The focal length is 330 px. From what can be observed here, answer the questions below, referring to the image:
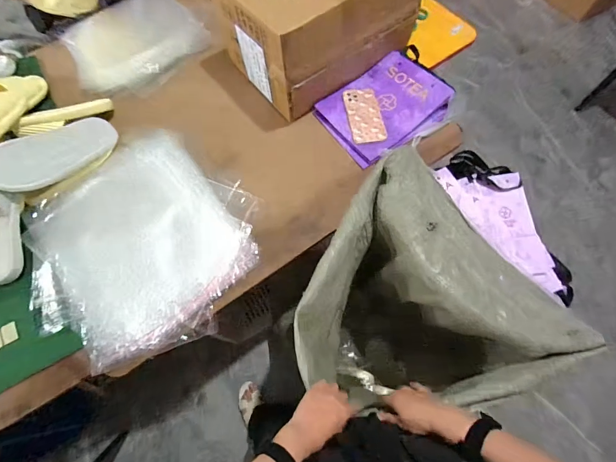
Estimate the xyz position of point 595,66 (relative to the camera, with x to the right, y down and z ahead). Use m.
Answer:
(1.330, -0.759, 1.576)

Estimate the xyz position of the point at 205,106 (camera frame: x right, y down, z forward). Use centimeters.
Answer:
(-25.6, -31.2, 83.0)

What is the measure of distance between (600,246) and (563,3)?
4.081 feet

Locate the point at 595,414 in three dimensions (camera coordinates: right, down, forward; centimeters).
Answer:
(96.0, 61.6, 111.8)

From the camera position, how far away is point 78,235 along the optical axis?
2.223 ft

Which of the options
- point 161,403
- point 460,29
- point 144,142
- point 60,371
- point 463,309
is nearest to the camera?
point 463,309

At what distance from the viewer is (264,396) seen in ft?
3.85

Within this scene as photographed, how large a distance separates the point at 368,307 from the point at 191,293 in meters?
0.62

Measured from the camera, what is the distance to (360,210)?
2.202 ft

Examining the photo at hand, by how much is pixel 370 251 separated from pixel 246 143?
1.699ft

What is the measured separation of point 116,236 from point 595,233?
1.73 meters

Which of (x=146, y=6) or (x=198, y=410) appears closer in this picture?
(x=146, y=6)

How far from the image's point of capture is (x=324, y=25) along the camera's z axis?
2.137ft

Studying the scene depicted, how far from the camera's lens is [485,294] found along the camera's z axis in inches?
23.64

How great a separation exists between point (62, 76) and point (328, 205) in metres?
0.84

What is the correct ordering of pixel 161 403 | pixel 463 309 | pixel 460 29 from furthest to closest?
pixel 161 403, pixel 460 29, pixel 463 309

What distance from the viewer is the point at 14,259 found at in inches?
26.67

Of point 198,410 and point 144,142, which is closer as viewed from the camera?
point 144,142

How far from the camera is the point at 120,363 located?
601 millimetres

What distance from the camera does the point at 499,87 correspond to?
1.69 m

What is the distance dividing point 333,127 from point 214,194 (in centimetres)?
32.6

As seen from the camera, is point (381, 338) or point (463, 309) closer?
point (463, 309)

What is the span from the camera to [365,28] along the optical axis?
725mm
